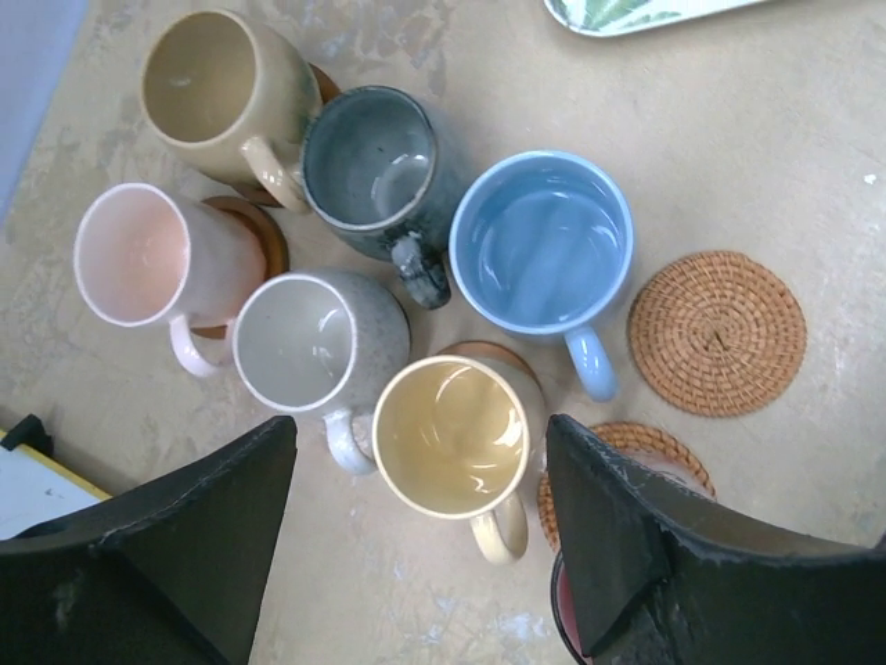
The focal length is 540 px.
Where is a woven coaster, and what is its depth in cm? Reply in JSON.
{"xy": [715, 324], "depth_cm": 32.4}
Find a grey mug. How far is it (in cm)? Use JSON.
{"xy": [385, 180], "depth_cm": 36.7}
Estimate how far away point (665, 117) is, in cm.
33.8
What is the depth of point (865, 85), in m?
0.310
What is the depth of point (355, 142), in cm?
33.8
